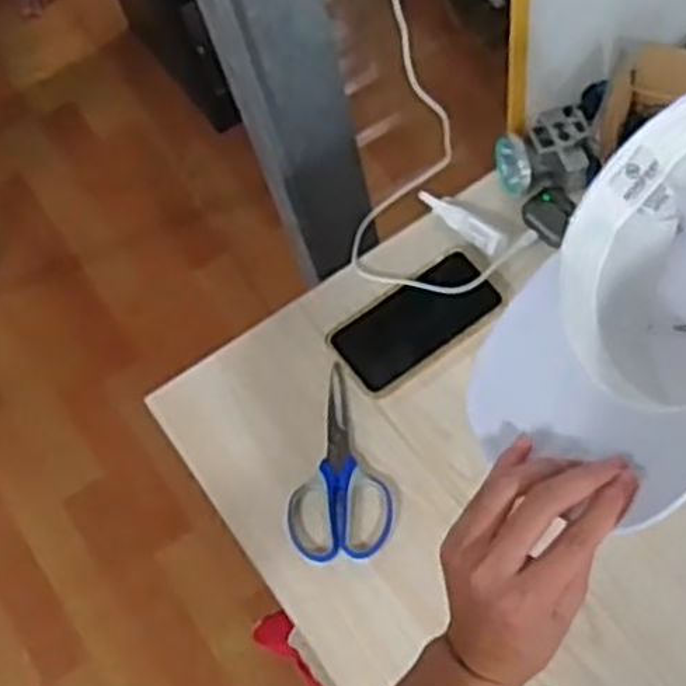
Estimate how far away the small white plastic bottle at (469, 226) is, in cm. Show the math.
Opposite edges: (421, 191), (503, 251)
True span ≈ 9.7 cm
Apparent span = √((503 − 421)² + (251 − 191)²) = 102 px
Focal length ≈ 950 px
Distance from the camera = focal length × true span ÷ apparent span = 950 × 9.7 ÷ 102 = 90.3 cm
